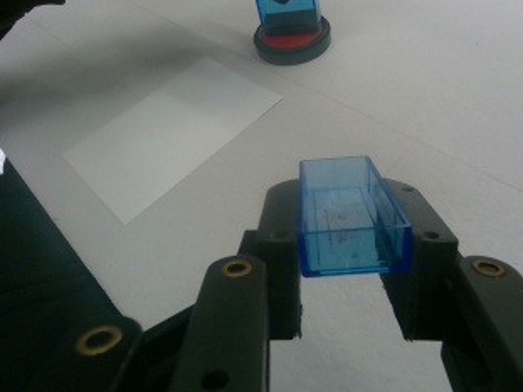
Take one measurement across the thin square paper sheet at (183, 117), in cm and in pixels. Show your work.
True span ≈ 14.6 cm
Opposite edges: (94, 189), (238, 74)
Span in pixels = √((238 - 94)² + (189 - 74)²) = 184 px
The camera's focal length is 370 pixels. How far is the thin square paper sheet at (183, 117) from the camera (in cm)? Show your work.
Depth = focal length × true span / span in pixels = 370 × 14.6 / 184 = 29.4 cm
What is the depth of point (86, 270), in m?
0.226
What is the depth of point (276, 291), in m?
0.078
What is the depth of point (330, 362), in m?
0.172
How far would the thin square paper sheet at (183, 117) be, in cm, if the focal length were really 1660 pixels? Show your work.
Depth = focal length × true span / span in pixels = 1660 × 14.6 / 184 = 131.7 cm
